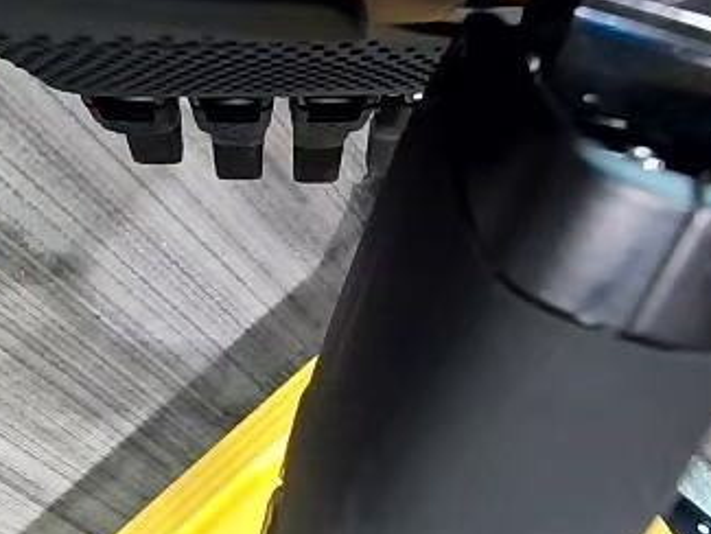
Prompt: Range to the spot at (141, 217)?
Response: 19.1 inches

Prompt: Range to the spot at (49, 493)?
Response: 21.7 inches

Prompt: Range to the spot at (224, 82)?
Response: 3.7 inches

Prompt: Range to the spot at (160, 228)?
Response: 19.4 inches

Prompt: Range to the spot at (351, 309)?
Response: 2.3 inches

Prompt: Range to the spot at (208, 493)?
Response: 16.1 inches

